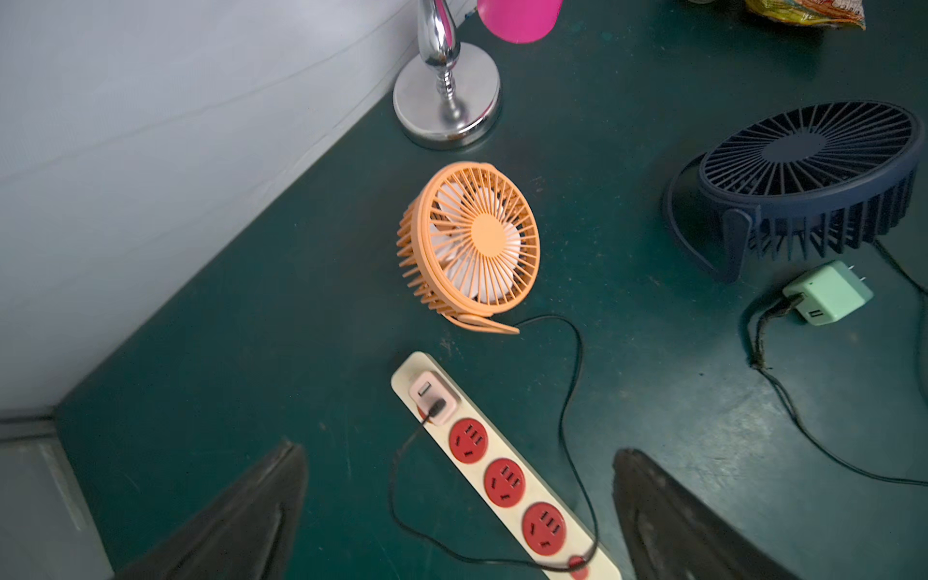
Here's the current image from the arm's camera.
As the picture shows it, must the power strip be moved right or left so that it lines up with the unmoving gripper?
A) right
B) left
B) left
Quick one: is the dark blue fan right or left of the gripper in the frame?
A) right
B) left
A) right
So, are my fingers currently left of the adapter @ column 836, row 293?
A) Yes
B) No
A) Yes
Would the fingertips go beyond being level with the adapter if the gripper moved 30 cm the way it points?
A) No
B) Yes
B) Yes
